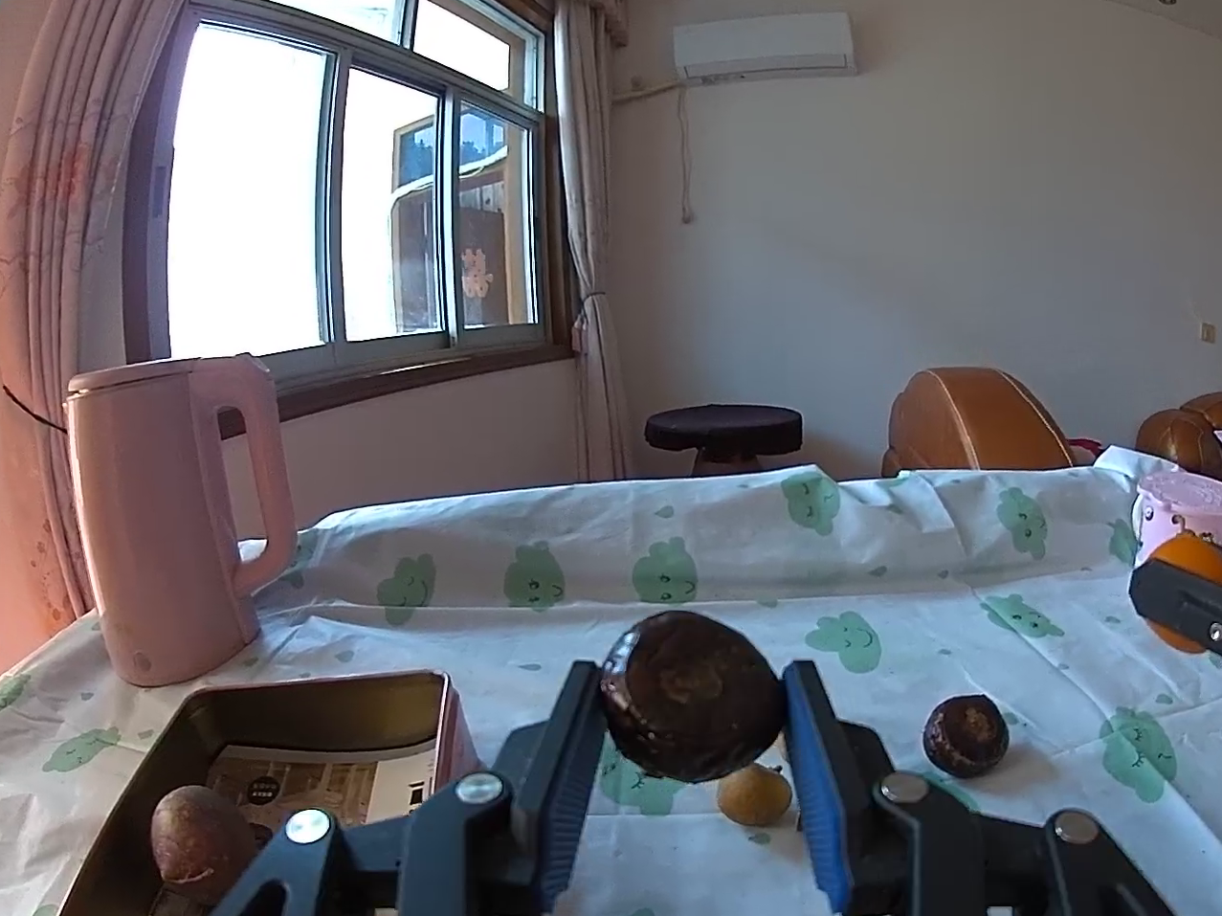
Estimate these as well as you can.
The displacement taking the small brown fruit at (754, 796) to the dark round fruit at (690, 697), expressed in the camera's left/right, up/down and forward/back, is 0.023 meters left, 0.068 meters up and 0.095 meters back.
The depth of the pink cup at (1174, 502) relative to the small brown fruit at (754, 796), from the camera's perspective: farther.
The horizontal direction the pink cup at (1174, 502) must move in the image to reach the small brown fruit at (754, 796) is left.
Sliding the dark round fruit at (690, 697) over to the pink cup at (1174, 502) would move it in the image in this vertical direction: up.
